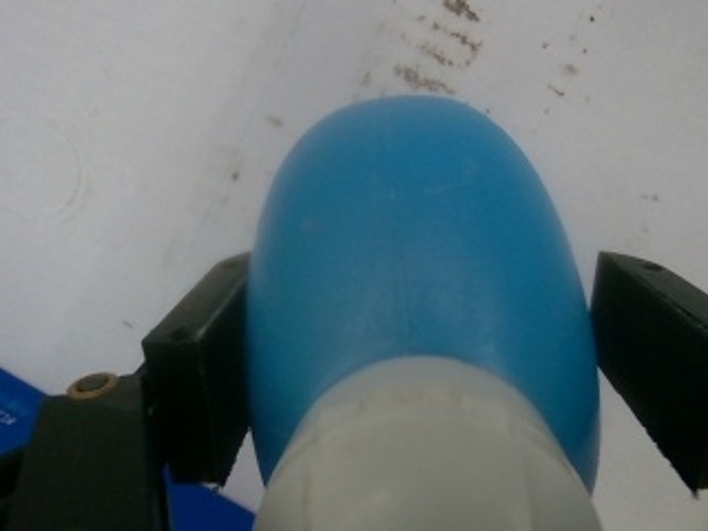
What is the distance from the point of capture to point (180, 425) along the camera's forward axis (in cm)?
7.6

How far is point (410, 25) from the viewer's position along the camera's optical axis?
0.206m

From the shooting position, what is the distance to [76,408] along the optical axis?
0.067m

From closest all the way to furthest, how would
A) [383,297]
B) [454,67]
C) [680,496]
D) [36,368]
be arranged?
1. [383,297]
2. [454,67]
3. [680,496]
4. [36,368]

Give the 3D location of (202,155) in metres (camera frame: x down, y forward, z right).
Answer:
(-0.051, 0.227, -0.070)

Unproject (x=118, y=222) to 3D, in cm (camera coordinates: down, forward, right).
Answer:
(-2.1, 23.8, -11.3)

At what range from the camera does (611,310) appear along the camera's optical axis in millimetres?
97

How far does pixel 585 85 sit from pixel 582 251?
73mm

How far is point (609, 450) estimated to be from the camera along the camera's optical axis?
22.8cm

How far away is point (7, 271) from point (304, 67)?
179mm

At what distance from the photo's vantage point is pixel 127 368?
25.0cm

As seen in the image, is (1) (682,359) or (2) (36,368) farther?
(2) (36,368)

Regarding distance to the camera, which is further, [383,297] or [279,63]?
[279,63]

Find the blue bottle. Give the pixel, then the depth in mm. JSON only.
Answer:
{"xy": [417, 255], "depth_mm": 78}

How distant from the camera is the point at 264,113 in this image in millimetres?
221

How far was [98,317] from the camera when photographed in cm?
24.7

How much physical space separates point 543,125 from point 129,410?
0.198 metres

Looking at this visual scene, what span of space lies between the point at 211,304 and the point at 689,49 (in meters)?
0.223
